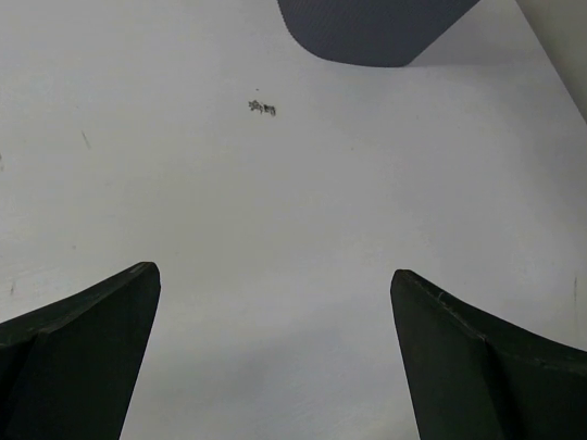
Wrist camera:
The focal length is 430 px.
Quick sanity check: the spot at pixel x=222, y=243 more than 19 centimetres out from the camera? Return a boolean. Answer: true
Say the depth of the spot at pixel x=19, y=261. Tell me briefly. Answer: Roughly 30.6 centimetres.
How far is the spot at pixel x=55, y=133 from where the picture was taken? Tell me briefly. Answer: Maybe 34.8 centimetres.
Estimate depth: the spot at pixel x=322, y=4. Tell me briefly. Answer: Close to 44.2 centimetres.
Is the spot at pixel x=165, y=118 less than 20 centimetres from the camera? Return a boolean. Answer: false
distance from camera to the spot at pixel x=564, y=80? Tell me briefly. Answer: About 71.7 centimetres from the camera.
